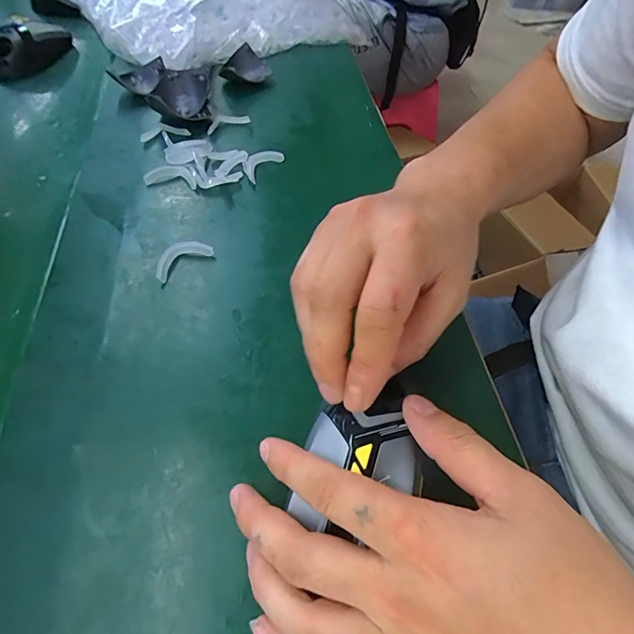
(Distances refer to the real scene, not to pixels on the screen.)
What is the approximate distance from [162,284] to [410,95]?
88.3 cm

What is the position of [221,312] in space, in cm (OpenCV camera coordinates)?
(-6.8, -0.3, 29.5)

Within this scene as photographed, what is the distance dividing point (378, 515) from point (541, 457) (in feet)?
0.661

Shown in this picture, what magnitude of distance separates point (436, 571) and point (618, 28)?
0.358 meters

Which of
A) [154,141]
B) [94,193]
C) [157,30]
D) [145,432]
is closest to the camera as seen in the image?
[145,432]

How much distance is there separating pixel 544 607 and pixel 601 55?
0.352 metres

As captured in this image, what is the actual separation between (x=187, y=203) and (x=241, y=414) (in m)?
0.200

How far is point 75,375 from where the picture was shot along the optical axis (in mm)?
264

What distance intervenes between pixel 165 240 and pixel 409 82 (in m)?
0.822

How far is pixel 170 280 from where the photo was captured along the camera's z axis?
30.9cm

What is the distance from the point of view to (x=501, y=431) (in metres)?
0.342

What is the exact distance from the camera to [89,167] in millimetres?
380

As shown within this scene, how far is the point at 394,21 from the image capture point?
2.691ft

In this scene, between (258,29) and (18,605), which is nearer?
(18,605)

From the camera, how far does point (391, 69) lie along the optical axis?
2.818ft

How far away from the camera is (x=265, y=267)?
0.318 metres

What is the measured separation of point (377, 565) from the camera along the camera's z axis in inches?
6.69

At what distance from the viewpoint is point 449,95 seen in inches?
70.79

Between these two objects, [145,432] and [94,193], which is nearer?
[145,432]

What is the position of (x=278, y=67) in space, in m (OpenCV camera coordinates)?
(-0.046, -0.302, 0.501)

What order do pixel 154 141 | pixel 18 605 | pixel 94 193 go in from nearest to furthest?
pixel 18 605, pixel 94 193, pixel 154 141

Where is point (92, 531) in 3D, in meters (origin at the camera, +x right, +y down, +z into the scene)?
(-0.116, 0.110, 0.213)

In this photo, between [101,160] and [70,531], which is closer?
[70,531]
